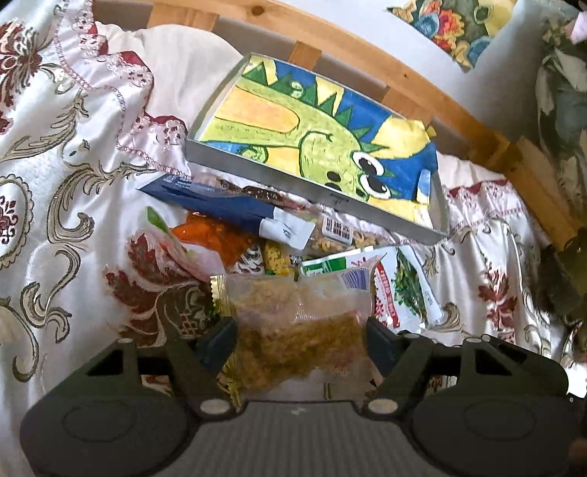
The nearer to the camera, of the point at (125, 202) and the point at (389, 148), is the point at (125, 202).
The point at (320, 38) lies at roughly 39 cm from the camera.
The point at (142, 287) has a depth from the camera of 19 cm.
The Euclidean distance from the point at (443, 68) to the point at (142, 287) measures 66 cm.
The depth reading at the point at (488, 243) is 37 cm.
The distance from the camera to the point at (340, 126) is 43 cm.
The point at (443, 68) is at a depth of 47 cm.
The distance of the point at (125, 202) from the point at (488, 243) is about 48 cm.
